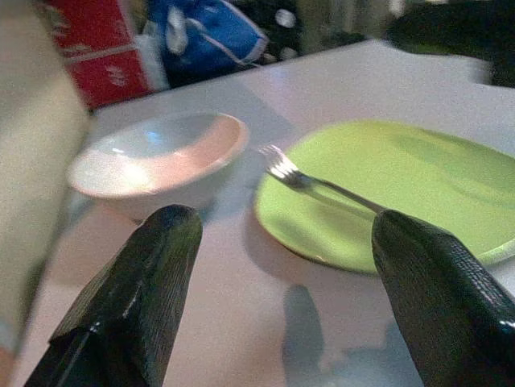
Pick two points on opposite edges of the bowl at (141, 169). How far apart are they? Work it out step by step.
Real size ≈ 14.3 cm
Endpoints: (69, 183), (242, 151)
Apparent size = √((242 - 69)² + (183 - 151)²) = 176 px
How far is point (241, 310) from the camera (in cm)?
21.8
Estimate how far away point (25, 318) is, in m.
0.29
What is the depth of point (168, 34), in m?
0.73
